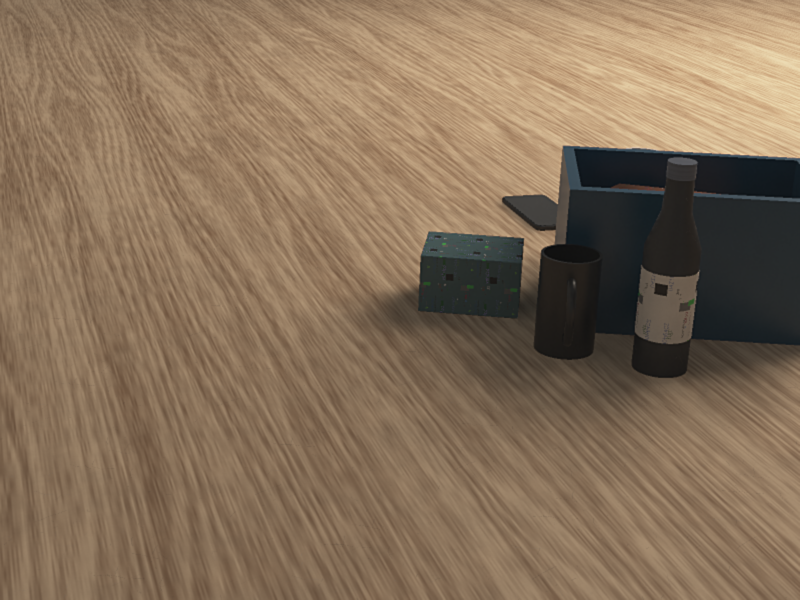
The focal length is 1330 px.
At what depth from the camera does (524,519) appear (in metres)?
1.130

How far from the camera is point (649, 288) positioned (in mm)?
1395

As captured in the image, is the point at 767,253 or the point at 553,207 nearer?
the point at 767,253

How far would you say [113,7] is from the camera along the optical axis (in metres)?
3.627

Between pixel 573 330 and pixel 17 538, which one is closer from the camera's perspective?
pixel 17 538

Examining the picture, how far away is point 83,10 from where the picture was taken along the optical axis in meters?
3.561

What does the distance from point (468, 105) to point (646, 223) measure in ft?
3.944

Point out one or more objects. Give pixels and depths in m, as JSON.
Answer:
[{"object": "mug", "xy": [567, 301], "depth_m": 1.400}, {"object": "bottle", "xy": [669, 279], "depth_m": 1.379}]

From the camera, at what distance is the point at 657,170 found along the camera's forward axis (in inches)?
64.94

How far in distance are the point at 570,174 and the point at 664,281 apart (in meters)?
0.211

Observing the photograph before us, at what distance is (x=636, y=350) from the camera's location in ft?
4.691

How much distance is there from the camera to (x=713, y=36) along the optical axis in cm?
353.5

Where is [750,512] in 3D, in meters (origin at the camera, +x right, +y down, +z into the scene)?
(0.305, 0.185, 1.155)

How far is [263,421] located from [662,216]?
1.520 ft

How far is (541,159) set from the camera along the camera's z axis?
2.262 meters

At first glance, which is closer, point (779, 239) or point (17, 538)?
point (17, 538)

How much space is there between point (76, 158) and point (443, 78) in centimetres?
98.3

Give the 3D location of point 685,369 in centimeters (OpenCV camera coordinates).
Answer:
(30.8, 7.5, 143.0)
